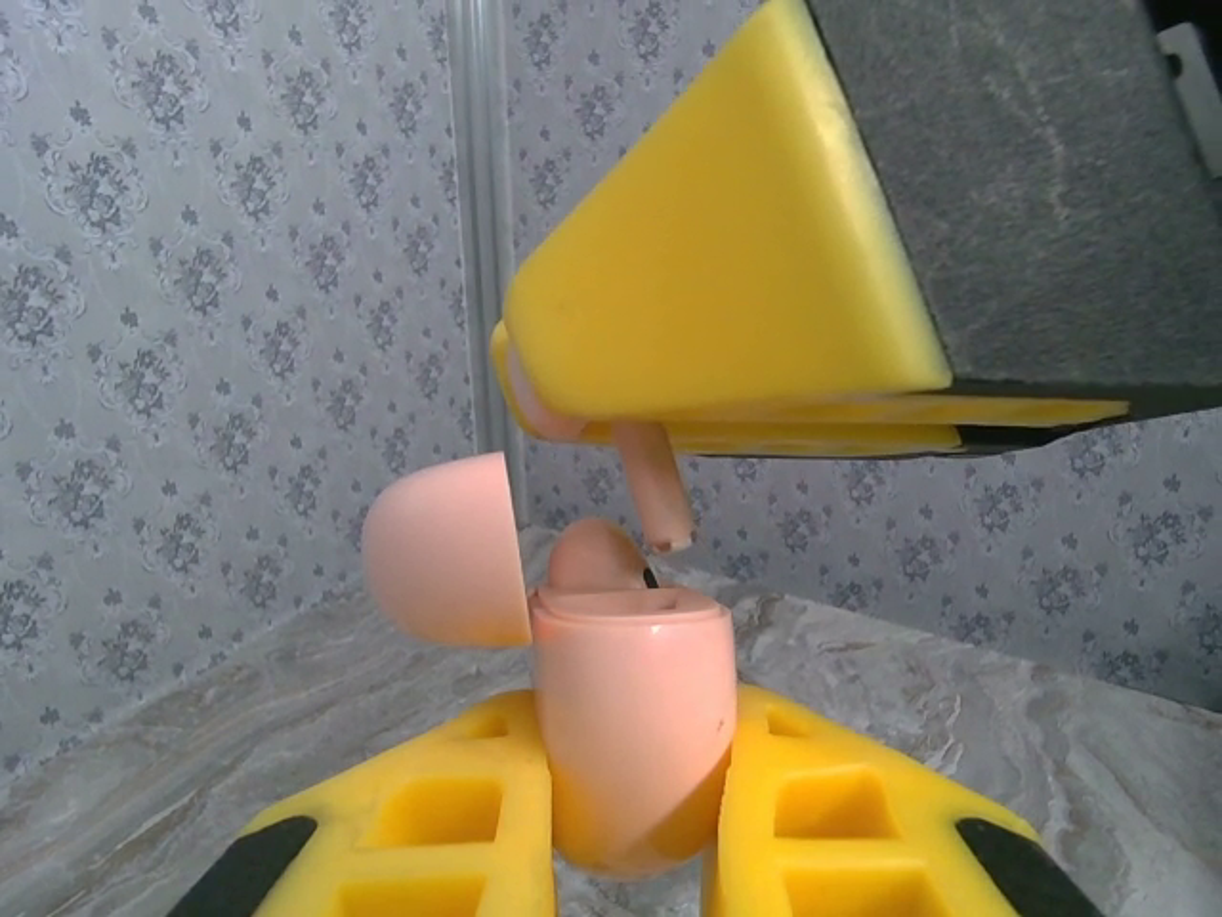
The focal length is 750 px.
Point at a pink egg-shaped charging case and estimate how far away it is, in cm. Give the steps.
Pixel: (634, 663)
Edge pixels: (542, 735), (733, 726)
Size in pixels = √((733 − 542)² + (735 − 726)²) = 191 px
Real size ≈ 1.9 cm
Distance from the camera = focal length × real size ÷ size in pixels = 750 × 1.9 ÷ 191 = 7.5 cm
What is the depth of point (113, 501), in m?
0.53
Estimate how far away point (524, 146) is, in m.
0.78
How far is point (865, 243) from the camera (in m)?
0.06
